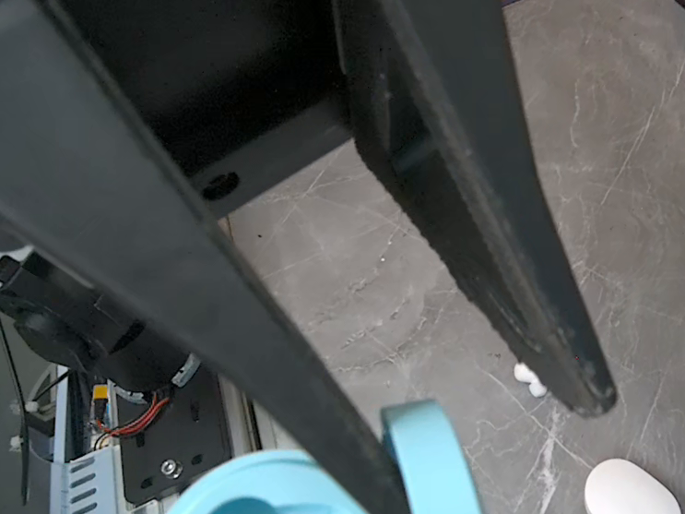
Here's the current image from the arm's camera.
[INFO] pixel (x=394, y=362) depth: 45.8 centimeters
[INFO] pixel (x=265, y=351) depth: 8.5 centimeters
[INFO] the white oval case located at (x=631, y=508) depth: 31.8 centimeters
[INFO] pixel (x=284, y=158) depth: 13.6 centimeters
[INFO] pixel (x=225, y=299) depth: 8.4 centimeters
